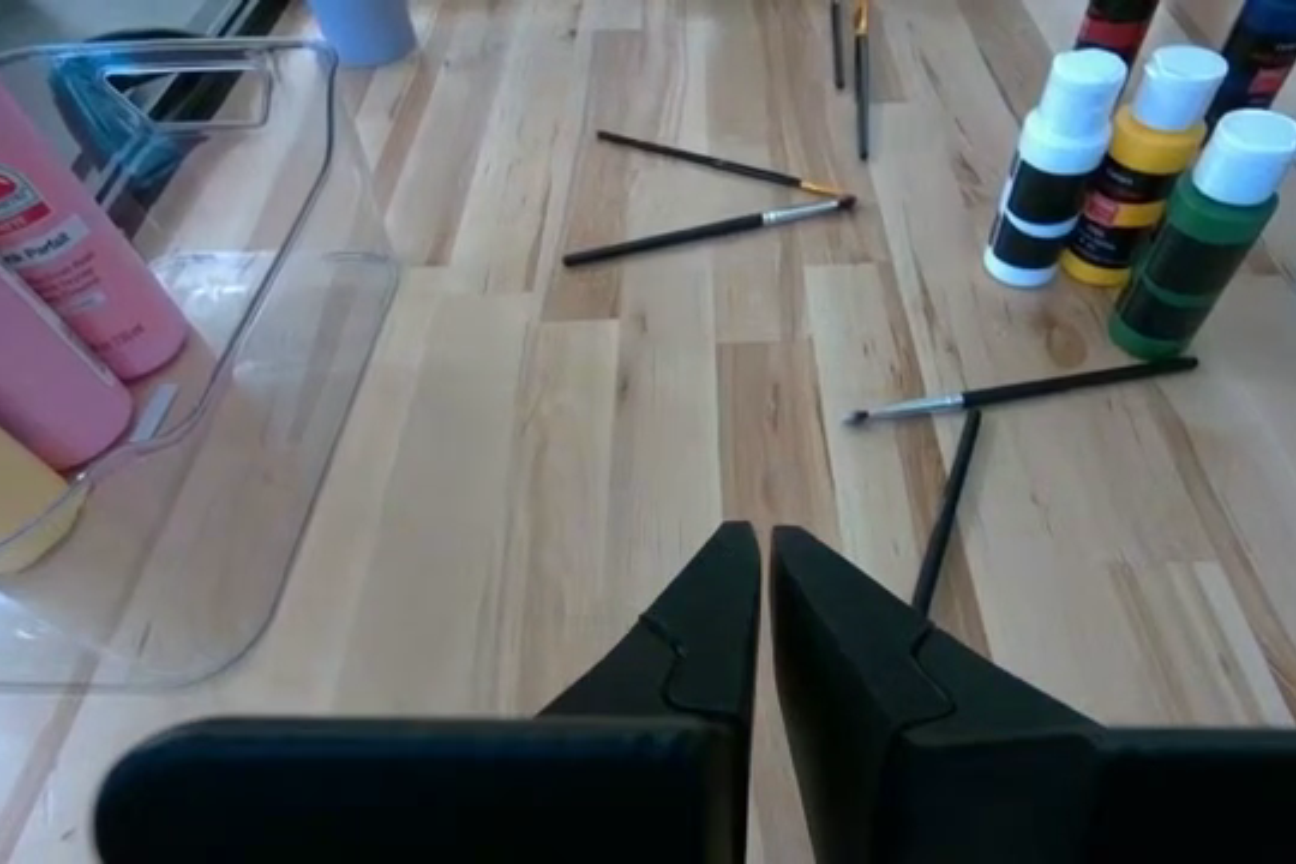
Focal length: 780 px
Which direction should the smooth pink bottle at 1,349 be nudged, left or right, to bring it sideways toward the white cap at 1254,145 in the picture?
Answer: right
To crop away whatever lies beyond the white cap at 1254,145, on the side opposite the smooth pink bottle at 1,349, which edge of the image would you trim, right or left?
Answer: right
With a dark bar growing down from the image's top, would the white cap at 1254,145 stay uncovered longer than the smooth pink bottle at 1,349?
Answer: no
